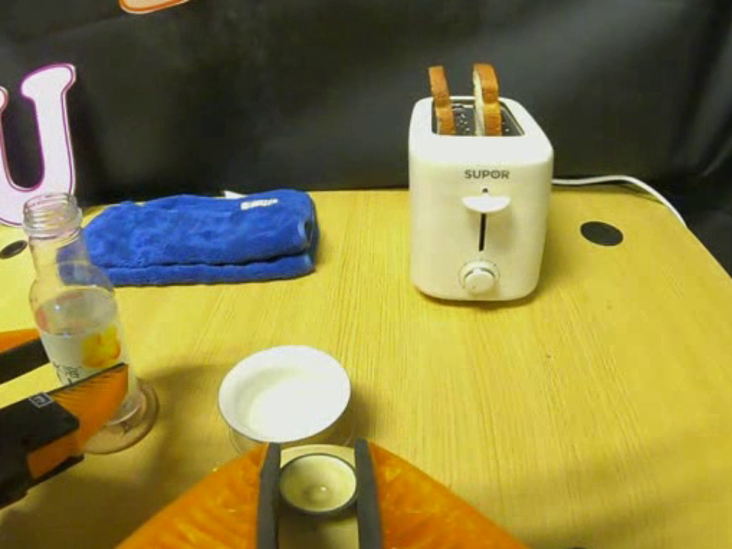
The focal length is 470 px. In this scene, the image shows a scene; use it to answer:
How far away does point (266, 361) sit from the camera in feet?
1.06

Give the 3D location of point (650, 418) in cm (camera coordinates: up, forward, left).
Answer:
(-13.1, 30.0, -22.9)

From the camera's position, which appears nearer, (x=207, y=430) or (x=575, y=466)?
(x=575, y=466)

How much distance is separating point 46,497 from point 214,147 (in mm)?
602

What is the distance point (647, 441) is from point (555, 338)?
5.66 inches

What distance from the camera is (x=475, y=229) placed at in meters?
0.39

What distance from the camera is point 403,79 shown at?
57.7cm

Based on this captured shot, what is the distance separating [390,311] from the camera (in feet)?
1.49

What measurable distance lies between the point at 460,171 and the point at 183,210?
44.9 centimetres

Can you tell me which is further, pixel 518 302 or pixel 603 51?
pixel 603 51

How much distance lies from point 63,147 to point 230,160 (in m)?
0.29

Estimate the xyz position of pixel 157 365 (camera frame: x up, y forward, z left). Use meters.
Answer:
(-0.102, 0.401, 0.197)

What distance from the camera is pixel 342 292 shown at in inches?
19.17

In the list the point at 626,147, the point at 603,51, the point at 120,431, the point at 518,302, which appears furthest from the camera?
the point at 626,147

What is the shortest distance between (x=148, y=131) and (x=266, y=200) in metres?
0.25

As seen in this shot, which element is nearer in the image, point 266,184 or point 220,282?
point 220,282

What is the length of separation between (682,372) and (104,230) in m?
0.72

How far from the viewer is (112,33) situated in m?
0.52

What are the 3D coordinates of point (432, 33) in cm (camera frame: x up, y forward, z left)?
(35.6, 52.7, -9.5)

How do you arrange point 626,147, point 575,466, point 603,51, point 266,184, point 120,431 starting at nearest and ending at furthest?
point 575,466 < point 120,431 < point 603,51 < point 626,147 < point 266,184

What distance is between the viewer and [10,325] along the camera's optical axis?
450 millimetres

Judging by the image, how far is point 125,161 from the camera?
0.69m

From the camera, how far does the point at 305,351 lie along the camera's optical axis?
33.2cm
